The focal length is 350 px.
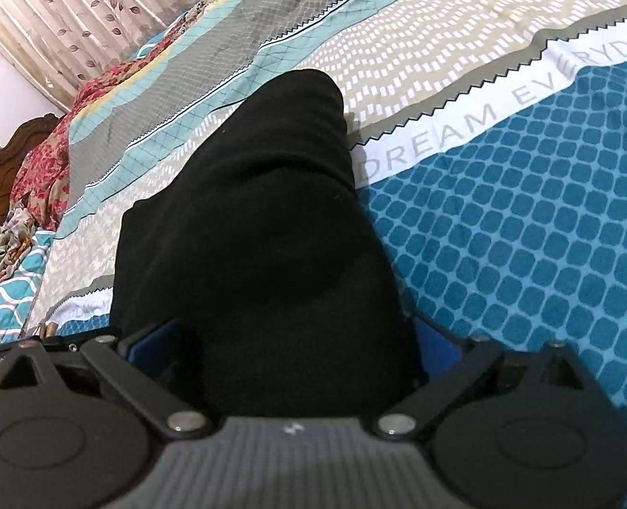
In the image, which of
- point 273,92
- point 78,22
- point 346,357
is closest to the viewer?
point 346,357

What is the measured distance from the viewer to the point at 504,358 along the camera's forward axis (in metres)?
0.080

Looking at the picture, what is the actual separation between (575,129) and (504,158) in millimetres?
43

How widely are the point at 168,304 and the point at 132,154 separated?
66.3 centimetres

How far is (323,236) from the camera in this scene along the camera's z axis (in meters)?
0.135

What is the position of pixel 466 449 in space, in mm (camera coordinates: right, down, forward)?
(26, 33, 48)

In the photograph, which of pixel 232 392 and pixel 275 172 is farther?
pixel 275 172

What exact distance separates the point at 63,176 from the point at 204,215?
3.540ft

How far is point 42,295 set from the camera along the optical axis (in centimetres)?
66.4

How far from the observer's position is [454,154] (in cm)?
17.9

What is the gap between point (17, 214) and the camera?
2.681 ft

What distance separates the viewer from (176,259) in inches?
5.35

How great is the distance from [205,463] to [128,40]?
1601 mm

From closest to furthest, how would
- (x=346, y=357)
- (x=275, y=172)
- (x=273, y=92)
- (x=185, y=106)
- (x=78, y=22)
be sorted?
(x=346, y=357), (x=275, y=172), (x=273, y=92), (x=185, y=106), (x=78, y=22)

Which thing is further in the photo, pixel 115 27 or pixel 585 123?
pixel 115 27

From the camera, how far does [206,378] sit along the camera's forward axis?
0.391ft

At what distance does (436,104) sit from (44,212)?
113.4cm

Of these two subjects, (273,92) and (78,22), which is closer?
(273,92)

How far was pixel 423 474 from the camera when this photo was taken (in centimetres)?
4.5

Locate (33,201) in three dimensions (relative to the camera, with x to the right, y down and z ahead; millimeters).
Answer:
(-911, -163, 865)

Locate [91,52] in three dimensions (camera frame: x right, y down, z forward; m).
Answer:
(-0.952, -0.870, 1.106)

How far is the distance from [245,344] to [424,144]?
15.4 centimetres

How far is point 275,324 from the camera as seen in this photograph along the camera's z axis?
122mm
